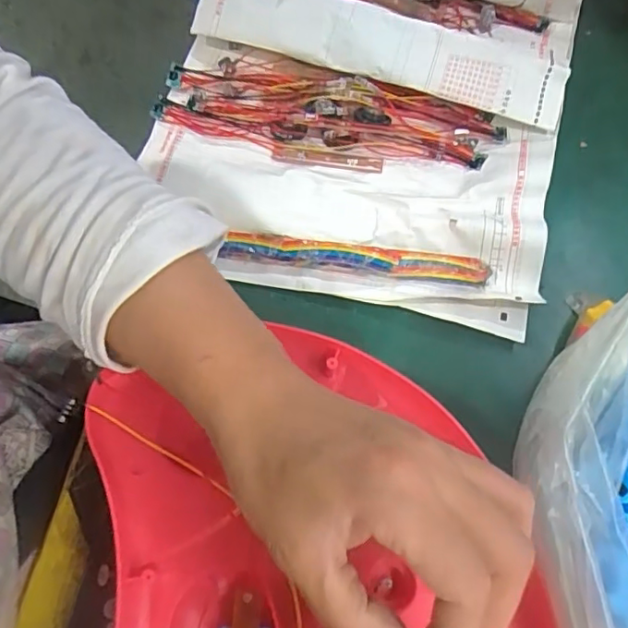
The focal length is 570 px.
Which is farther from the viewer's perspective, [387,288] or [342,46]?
[342,46]

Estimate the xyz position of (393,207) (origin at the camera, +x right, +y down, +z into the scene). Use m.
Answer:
(0.056, -0.074, 0.388)

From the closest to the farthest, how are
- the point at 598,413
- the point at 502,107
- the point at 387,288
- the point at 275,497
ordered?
the point at 275,497 → the point at 598,413 → the point at 387,288 → the point at 502,107

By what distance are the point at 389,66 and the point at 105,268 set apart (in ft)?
0.907

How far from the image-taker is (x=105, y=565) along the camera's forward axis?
31.1cm

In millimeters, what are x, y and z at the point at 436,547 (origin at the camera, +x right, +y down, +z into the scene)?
(41, 77, 193)

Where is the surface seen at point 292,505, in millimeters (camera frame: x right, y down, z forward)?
(-7, 68, 208)

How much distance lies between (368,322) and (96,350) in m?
0.172

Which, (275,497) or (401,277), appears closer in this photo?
(275,497)

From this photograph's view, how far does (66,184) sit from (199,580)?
0.198m

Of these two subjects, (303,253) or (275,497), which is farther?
(303,253)

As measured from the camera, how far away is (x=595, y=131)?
0.426 metres

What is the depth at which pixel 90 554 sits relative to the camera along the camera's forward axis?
31.6cm

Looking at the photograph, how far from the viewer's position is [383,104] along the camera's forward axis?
0.421m

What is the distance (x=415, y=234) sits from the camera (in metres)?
0.380

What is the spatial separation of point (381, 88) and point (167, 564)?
0.344 meters

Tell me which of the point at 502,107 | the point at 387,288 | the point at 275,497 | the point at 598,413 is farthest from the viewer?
the point at 502,107

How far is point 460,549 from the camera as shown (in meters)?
0.197

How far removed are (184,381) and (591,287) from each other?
0.280m

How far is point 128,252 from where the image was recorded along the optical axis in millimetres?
251

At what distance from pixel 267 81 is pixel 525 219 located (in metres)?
0.219

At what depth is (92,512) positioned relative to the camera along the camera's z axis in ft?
1.056

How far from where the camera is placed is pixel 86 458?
326 mm
